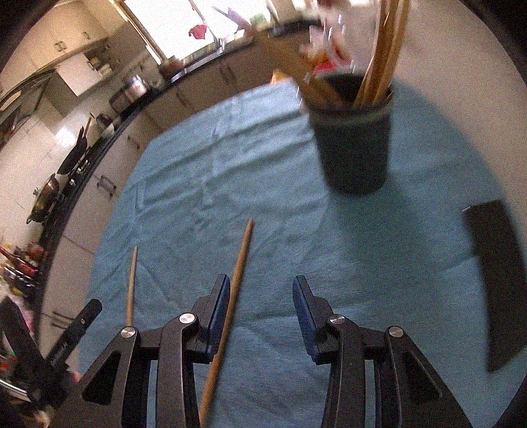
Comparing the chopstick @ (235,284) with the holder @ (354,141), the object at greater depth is the chopstick.
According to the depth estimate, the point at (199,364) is 6 inches from the camera.
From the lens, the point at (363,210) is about 7 inches away.
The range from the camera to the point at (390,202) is 6 inches.
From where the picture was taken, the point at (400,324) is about 4 inches away.
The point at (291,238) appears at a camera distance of 7 inches.
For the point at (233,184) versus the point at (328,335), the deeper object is the point at (233,184).
